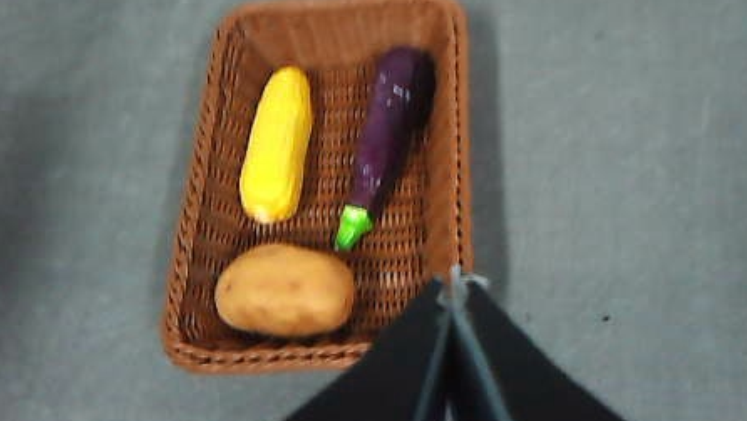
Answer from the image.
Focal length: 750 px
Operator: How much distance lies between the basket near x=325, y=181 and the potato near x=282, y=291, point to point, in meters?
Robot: 0.119 m
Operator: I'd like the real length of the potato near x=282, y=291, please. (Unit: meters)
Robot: 0.085 m
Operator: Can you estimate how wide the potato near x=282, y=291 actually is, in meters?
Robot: 0.057 m
